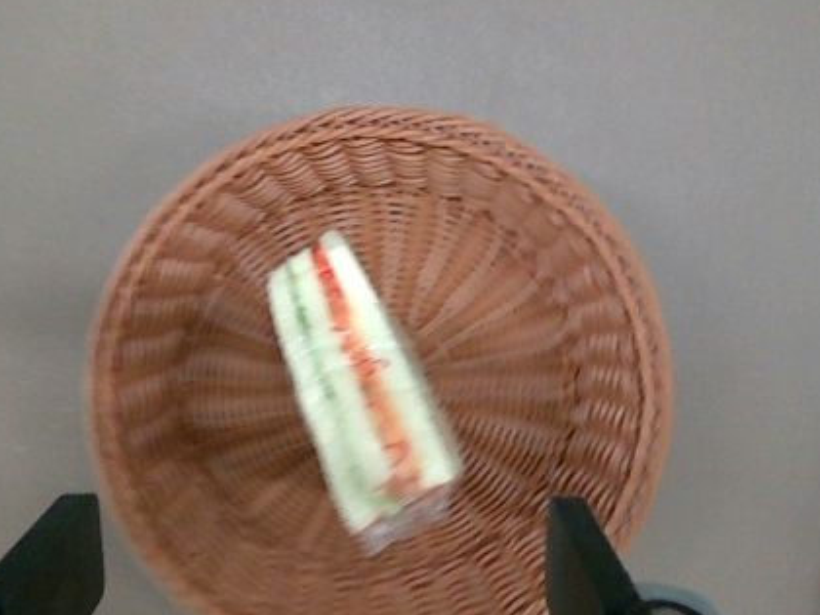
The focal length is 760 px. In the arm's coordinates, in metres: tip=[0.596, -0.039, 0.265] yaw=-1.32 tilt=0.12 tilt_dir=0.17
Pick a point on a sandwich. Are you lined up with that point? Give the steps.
Sandwich: at (364, 383)
Spot straight below the gripper: (353, 366)
Error right in the picture ≈ 0.005 m
Error up in the picture ≈ -0.006 m
Picture right, in the arm's axes = (cos(yaw), sin(yaw)) = (cos(-1.32), sin(-1.32)) = (0.248, -0.969)
Picture up, in the arm's axes = (-sin(yaw), cos(yaw)) = (0.969, 0.248)
Move = error right × picture right + error up × picture up = 0.005 × (0.248, -0.969) + (-0.006) × (0.969, 0.248) = (-0.005, -0.006) m
Target = tip + move = (0.596, -0.039) + (-0.005, -0.006) = (0.591, -0.045) m
Distance to move = √((-0.005)² + (-0.006)²) = 0.008 m
Lined up (within 0.02 m)? 0.008 < 0.02, so yes
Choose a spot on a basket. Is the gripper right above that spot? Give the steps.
Basket: at (186, 371)
Spot straight below the gripper: (353, 366)
Error right in the picture ≈ -0.094 m
Error up in the picture ≈ -0.016 m
Picture right, in the arm's axes = (cos(yaw), sin(yaw)) = (cos(-1.32), sin(-1.32)) = (0.248, -0.969)
Picture up, in the arm's axes = (-sin(yaw), cos(yaw)) = (0.969, 0.248)
Move = error right × picture right + error up × picture up = -0.094 × (0.248, -0.969) + (-0.016) × (0.969, 0.248) = (-0.039, 0.087) m
Target = tip + move = (0.596, -0.039) + (-0.039, 0.087) = (0.557, 0.048) m
Distance to move = √((-0.039)² + 0.087²) = 0.095 m
Lined up (within 0.02 m)? 0.095 ≥ 0.02, so no
